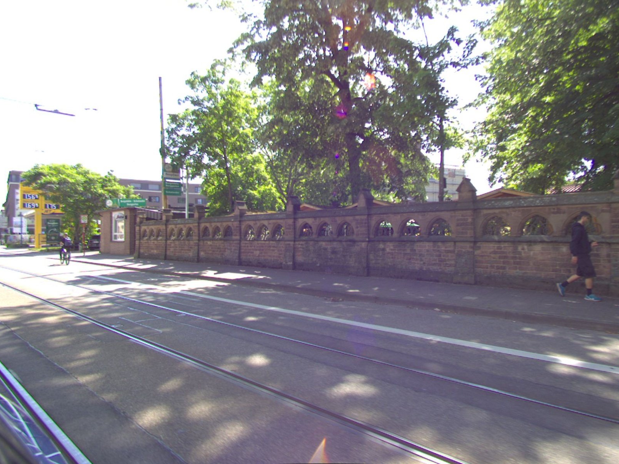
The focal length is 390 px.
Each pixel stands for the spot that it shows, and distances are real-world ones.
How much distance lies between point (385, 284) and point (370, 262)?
144cm

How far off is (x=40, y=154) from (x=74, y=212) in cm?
2048

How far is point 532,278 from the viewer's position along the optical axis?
9206 millimetres

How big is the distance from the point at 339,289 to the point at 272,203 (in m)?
13.2

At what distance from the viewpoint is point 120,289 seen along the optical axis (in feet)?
39.0

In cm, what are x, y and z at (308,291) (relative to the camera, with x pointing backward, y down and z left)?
(-1101, 165, 0)

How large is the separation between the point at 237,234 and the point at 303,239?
13.2ft

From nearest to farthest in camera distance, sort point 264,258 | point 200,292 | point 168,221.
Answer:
point 200,292 < point 264,258 < point 168,221

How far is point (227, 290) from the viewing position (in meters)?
12.1

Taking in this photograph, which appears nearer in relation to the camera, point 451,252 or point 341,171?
point 451,252

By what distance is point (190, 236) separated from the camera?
21.0 meters

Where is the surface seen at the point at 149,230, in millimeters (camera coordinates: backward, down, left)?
(-23972, -109, 9707)

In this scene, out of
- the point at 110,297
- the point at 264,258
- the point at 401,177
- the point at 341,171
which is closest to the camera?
the point at 110,297

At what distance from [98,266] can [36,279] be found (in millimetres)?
7475

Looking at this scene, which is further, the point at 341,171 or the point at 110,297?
the point at 341,171

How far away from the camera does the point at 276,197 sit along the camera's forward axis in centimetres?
2266

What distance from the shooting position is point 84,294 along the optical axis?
419 inches

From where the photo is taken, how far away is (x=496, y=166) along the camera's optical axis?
2936 cm

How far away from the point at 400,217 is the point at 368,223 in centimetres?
120

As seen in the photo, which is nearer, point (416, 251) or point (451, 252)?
point (451, 252)

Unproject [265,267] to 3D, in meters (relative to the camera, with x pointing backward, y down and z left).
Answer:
(-16.10, 1.44, 1.78)

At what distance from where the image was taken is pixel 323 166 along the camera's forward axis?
20.6 meters

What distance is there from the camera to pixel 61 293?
36.5 feet
